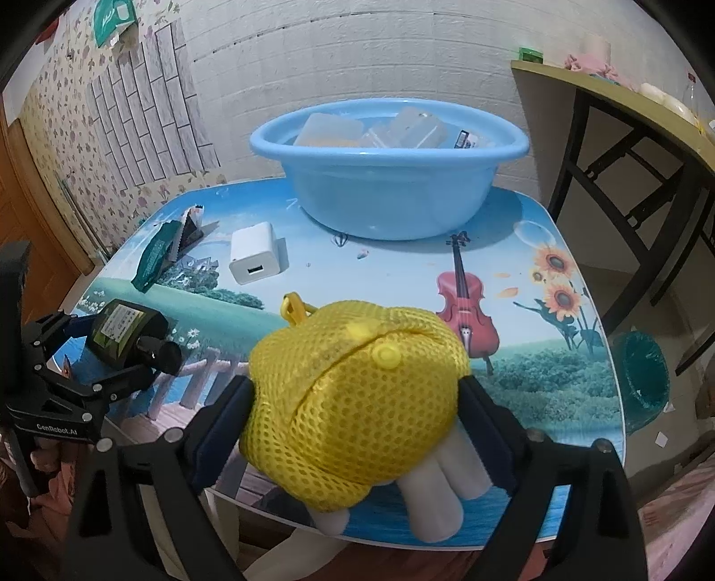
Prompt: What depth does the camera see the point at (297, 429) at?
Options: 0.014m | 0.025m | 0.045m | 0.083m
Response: 0.083m

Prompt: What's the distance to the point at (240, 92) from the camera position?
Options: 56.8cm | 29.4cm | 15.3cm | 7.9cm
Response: 56.8cm

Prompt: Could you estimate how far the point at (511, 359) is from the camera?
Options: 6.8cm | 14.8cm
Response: 14.8cm

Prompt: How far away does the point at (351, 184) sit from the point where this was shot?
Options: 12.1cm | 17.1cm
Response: 17.1cm

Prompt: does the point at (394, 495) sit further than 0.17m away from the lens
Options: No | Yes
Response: No

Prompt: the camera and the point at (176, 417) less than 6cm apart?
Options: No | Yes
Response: No

